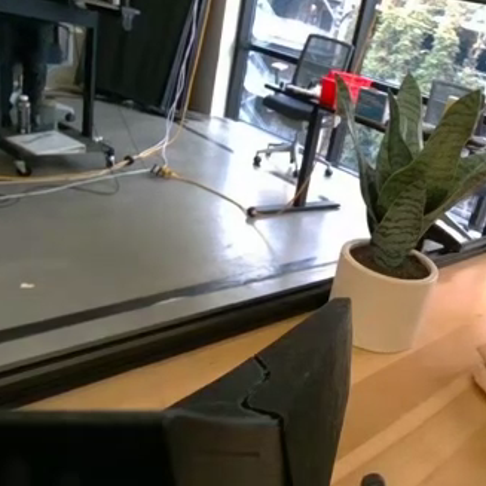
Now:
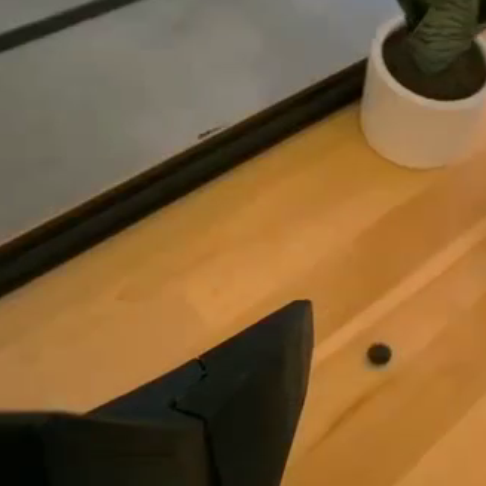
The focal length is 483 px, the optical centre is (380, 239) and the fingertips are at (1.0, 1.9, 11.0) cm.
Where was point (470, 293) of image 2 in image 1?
[447, 443]
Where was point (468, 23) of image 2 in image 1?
[419, 215]
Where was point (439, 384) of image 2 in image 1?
out of view
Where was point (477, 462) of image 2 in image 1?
out of view
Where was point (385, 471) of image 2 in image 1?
out of view
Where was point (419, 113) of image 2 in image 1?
[384, 289]
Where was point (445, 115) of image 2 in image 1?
[404, 289]
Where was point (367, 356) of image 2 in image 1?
out of view
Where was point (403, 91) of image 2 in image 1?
[370, 272]
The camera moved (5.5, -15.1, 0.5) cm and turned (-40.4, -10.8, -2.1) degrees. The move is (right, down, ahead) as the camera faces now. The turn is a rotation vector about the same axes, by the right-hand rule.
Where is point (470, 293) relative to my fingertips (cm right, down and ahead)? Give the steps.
Same point in image 1: (447, 443)
Lens distortion: small
Without the rotation = (447, 443) rotated by (40.4, 10.8, 2.1) degrees = (542, 91)
Parallax in y = 91 − 293 = -202 px
Pixels from centre = 91 − 239 = -148 px
Depth = (focal length × move down − pixels from centre × move ahead) ÷ parallax = (483 × (-15.1) − (-148) × 0.5) ÷ (-202) = (-7293.3 − (-74)) ÷ (-202) = -7219.3 ÷ (-202) = 35.7 cm
Right of the camera = (x − centre x) × depth ÷ focal length = (470 − 380) × 35.7 ÷ 483 = 6.7 cm
Down from the camera = (y − centre y) × depth ÷ focal length = (293 − 239) × 35.7 ÷ 483 = 4.0 cm
Offset = (right, down, depth) − fingertips = (6.7, 4.0, 35.7) − (1.0, 1.9, 11.0) = (5.7, 2.1, 24.7) cm
If I closed now, would that point be between the fingertips? no
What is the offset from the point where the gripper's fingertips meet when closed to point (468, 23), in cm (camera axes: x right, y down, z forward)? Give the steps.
Same point in image 1: (419, 215)
Lens distortion: small
Without the rotation = (419, 215) rotated by (40.4, 10.8, 2.1) degrees = (561, -224)
Parallax in y = -224 − 23 = -247 px
Pixels from centre = -224 − 239 = -463 px
Depth = (focal length × move down − pixels from centre × move ahead) ÷ parallax = (483 × (-15.1) − (-463) × 0.5) ÷ (-247) = (-7293.3 − (-231.5)) ÷ (-247) = -7061.8 ÷ (-247) = 28.6 cm
Right of the camera = (x − centre x) × depth ÷ focal length = (468 − 380) × 28.6 ÷ 483 = 5.2 cm
Down from the camera = (y − centre y) × depth ÷ focal length = (23 − 239) × 28.6 ÷ 483 = -12.8 cm
Offset = (right, down, depth) − fingertips = (5.2, -12.8, 28.6) − (1.0, 1.9, 11.0) = (4.2, -14.7, 17.6) cm
If I closed now, would that point be between the fingertips? no
